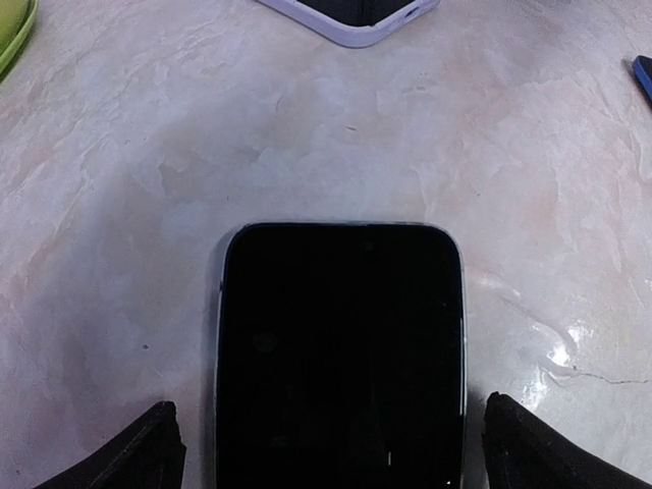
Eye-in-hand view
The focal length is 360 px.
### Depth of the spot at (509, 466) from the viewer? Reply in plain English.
Approximately 7.8 cm.

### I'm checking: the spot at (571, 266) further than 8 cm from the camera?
yes

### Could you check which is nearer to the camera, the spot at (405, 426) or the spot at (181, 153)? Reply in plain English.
The spot at (405, 426) is in front.

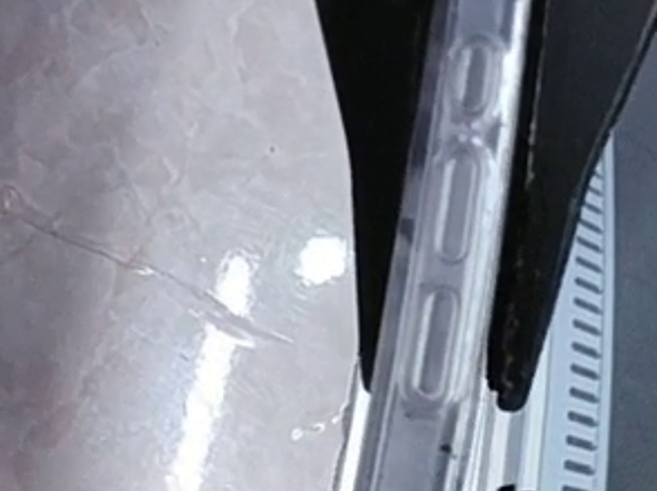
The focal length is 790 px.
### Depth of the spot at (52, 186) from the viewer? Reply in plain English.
Approximately 24.6 cm.

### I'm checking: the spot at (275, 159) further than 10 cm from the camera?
yes

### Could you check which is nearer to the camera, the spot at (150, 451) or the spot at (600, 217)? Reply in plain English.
The spot at (150, 451) is in front.

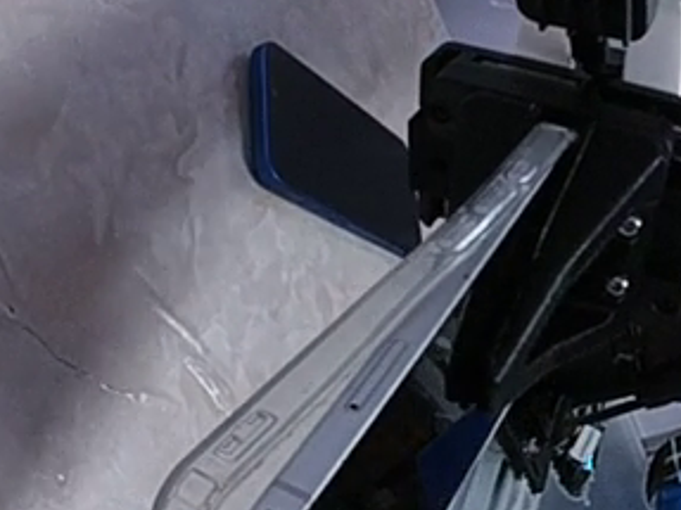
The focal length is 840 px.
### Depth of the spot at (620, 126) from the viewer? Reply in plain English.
Approximately 20.9 cm.

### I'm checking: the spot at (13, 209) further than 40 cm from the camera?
no

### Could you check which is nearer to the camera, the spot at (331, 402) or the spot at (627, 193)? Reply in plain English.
The spot at (331, 402) is in front.

